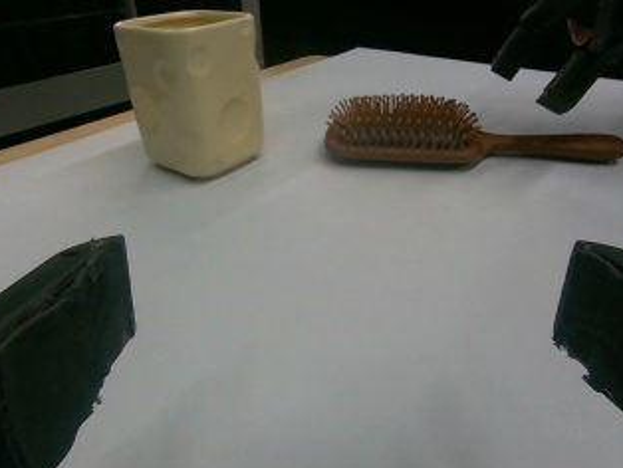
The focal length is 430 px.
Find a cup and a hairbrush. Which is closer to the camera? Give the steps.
Cup: pixel (187, 50), depth ≈ 28.0 cm
Hairbrush: pixel (385, 127), depth ≈ 33.4 cm
Comparison: 28.0 < 33.4
Closer: cup
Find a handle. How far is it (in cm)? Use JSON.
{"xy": [592, 147], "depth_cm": 33.9}
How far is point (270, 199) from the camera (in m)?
0.313
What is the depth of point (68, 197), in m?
0.325
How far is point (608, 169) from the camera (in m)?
0.337
